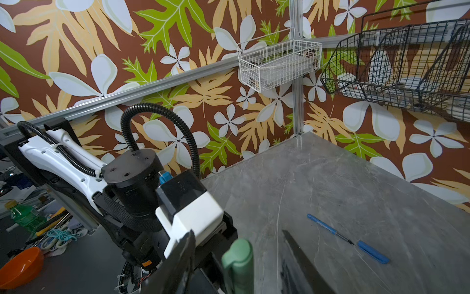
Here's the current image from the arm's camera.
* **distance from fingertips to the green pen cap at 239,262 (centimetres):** 1.3
